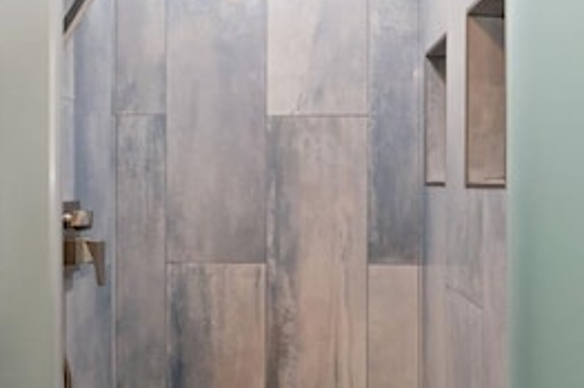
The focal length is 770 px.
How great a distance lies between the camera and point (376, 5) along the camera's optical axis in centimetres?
241

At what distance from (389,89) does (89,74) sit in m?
0.91

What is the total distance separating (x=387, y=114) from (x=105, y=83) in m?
0.88

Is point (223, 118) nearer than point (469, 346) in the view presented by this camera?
No

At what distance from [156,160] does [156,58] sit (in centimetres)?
32

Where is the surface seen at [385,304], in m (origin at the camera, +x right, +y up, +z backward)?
(0.29, -0.35, -2.43)

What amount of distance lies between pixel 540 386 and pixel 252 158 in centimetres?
157

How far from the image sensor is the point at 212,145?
2433mm

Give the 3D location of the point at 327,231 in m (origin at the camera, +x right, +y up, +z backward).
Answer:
(0.11, -0.12, -2.44)

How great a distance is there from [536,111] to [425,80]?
136 cm

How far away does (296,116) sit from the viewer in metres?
2.43

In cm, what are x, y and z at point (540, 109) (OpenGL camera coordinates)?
(31, 11, -97)

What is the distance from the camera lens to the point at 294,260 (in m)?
2.45

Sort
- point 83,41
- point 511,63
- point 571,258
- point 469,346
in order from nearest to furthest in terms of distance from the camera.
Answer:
point 571,258 < point 511,63 < point 469,346 < point 83,41

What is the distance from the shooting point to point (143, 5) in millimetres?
2432

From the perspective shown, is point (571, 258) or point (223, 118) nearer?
point (571, 258)

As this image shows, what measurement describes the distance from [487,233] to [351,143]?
960mm

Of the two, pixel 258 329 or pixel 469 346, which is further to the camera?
pixel 258 329

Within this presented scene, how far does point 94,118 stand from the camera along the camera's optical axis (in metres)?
2.22

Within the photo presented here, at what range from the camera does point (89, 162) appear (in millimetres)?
2174

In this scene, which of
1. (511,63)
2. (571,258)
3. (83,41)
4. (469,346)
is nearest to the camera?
(571,258)

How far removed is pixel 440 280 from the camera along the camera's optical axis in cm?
206

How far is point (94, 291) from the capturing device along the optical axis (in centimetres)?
223
